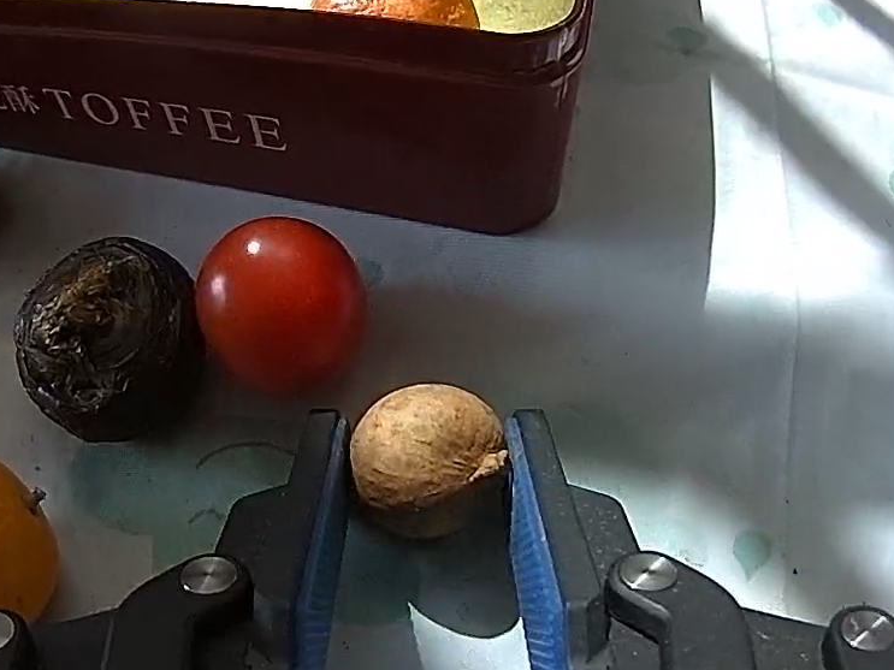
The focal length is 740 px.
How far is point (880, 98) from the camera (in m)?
0.184
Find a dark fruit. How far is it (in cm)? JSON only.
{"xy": [110, 349], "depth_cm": 11.7}
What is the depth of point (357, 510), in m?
0.122
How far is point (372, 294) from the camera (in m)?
0.148
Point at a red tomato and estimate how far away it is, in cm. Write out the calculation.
Location: (277, 294)
Opposite edges: (219, 240), (344, 365)
Span in pixels = sqrt((344 - 219)**2 + (365 - 240)**2) = 177 px
True span ~ 3.0 cm
Distance from the camera = focal length * true span / span in pixels = 740 * 3.0 / 177 = 12.5 cm
